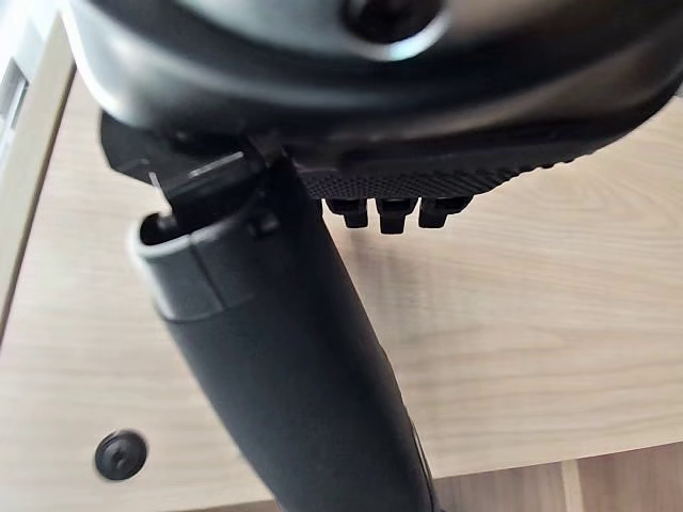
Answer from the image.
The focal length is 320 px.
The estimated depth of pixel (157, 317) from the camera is 16.4 cm.
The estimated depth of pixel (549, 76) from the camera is 4.5 cm.
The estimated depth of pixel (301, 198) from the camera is 5.9 cm.
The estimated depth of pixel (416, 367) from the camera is 21.0 cm.
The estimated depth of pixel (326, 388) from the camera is 6.4 cm.
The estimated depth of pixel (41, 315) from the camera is 14.8 cm.
